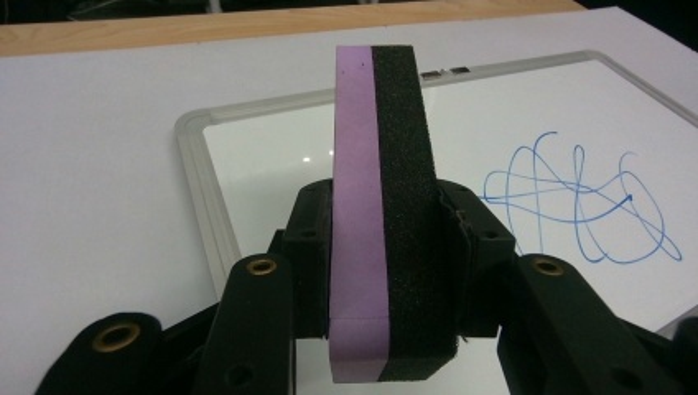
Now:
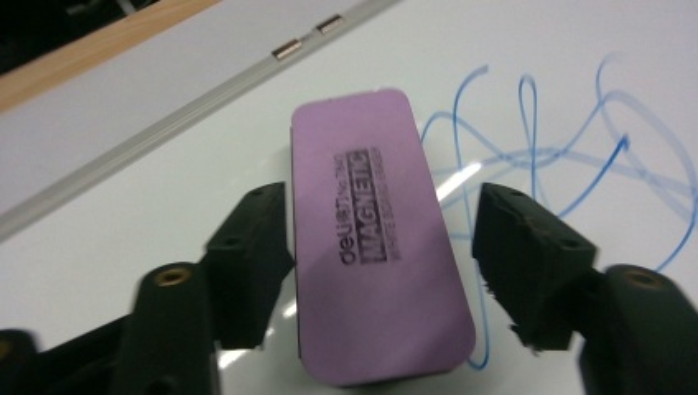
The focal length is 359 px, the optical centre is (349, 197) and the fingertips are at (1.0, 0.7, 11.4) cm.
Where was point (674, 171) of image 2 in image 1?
[654, 221]
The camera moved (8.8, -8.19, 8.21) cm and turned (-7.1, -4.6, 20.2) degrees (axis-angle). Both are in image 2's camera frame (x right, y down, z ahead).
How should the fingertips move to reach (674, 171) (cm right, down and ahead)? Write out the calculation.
In image 1: (654, 221)
Lens distortion: small
Corrected for the turn = (654, 221) rotated by (7.1, 4.6, -20.2) degrees = (694, 55)
Disparity in y = 55 - 171 = -116 px
Pixels from centre = 55 - 197 = -142 px
Depth = (focal length × move down - pixels from centre × move ahead) / disparity = (359 × (-8.19) - (-142) × 8.21) / (-116) = (-2940.21 - (-1165.82)) / (-116) = -1774.39 / (-116) = 15.3 cm
Right of the camera = (x - centre x) × depth / focal length = (674 - 349) × 15.3 / 359 = 13.9 cm
Down from the camera = (y - centre y) × depth / focal length = (171 - 197) × 15.3 / 359 = -1.1 cm
Offset = (right, down, depth) - fingertips = (13.9, -1.1, 15.3) - (1.0, 0.7, 11.4) = (12.9, -1.8, 3.9) cm
Would the fingertips close on that exact spot? no
